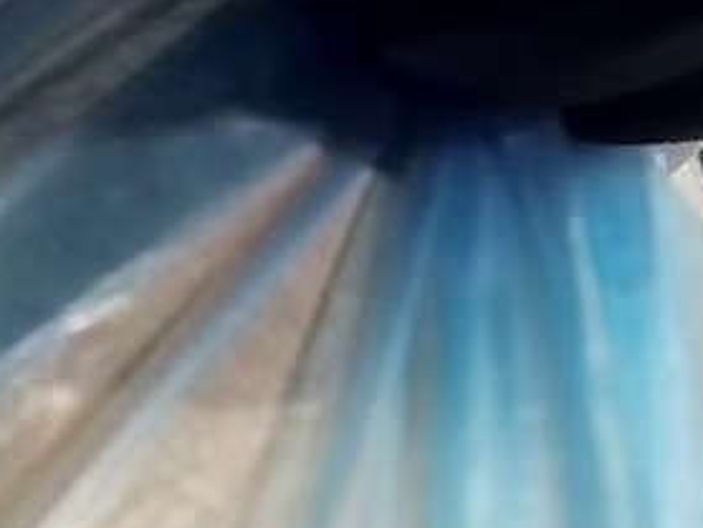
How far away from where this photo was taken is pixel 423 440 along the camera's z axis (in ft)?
0.318

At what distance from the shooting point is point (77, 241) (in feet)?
0.294

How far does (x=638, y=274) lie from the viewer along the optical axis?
0.100m

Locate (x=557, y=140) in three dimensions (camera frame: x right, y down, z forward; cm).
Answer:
(2.1, -1.3, 8.4)

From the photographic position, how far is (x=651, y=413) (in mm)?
104

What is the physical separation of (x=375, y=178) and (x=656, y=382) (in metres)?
0.046

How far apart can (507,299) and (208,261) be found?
0.036 m

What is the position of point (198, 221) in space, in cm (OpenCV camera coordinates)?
(-1.8, -0.5, 8.9)

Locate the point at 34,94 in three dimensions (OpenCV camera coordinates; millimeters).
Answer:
(-37, -20, 86)

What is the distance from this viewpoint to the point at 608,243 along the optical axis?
9.8 cm

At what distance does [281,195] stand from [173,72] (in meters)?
0.018

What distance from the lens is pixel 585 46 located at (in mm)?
56

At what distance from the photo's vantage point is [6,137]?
0.287ft

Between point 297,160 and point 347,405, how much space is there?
3.1 centimetres

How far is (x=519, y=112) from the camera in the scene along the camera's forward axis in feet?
0.265

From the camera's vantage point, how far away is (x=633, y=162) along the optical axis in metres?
0.091

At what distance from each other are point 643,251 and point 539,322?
0.048 ft

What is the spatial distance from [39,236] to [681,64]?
0.227 feet
